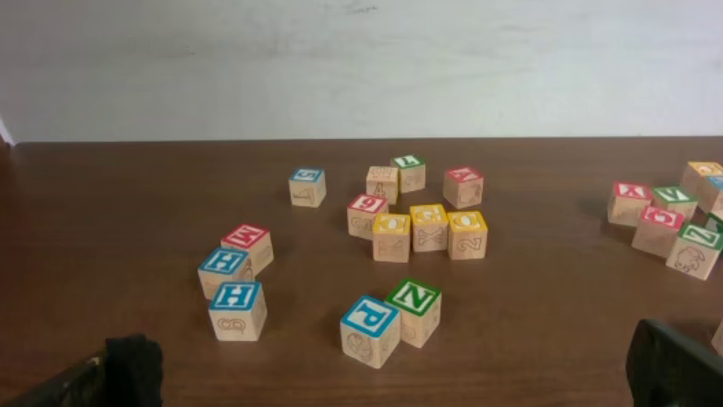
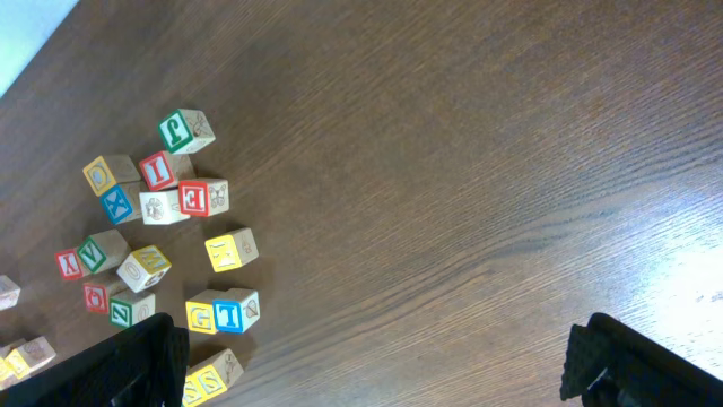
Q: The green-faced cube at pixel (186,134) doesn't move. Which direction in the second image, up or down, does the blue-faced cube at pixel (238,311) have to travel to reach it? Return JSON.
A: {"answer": "up"}
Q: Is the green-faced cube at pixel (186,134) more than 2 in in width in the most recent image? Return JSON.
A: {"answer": false}
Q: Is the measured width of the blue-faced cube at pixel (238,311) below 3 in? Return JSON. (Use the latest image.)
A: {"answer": true}
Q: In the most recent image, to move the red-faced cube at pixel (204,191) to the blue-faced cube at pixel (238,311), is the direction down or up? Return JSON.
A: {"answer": "down"}
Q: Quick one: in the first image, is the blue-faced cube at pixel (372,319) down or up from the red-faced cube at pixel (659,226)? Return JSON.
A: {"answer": "down"}
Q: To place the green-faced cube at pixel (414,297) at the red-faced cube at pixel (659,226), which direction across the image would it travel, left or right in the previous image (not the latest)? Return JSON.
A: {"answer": "right"}
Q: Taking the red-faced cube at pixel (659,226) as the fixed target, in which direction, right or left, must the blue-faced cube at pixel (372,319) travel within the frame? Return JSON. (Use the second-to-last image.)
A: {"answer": "right"}
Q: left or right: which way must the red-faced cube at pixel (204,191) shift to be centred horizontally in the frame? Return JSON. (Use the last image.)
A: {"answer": "right"}
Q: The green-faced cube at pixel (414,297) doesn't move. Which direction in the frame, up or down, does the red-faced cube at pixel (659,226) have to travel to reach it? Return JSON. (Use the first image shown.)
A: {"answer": "down"}
